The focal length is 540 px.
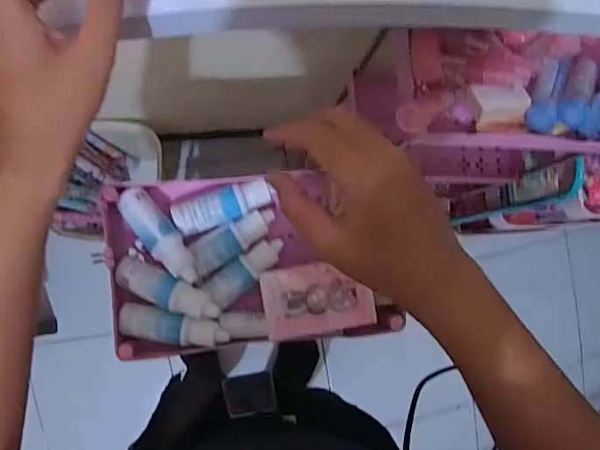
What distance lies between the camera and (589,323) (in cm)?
148.9

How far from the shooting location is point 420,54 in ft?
1.829

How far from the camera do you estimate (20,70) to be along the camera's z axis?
25.5 cm

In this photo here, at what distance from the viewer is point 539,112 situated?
1.895 feet

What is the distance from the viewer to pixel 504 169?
0.878 meters

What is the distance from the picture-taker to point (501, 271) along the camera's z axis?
1.592 m

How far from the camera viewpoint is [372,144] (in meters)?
0.326

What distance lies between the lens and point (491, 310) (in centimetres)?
32.6

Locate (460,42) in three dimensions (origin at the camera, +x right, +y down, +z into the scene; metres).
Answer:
(0.190, -0.208, 0.581)

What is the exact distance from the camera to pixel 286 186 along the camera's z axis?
34.9 centimetres

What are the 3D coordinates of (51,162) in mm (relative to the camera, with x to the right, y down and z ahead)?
(-137, -34, 274)
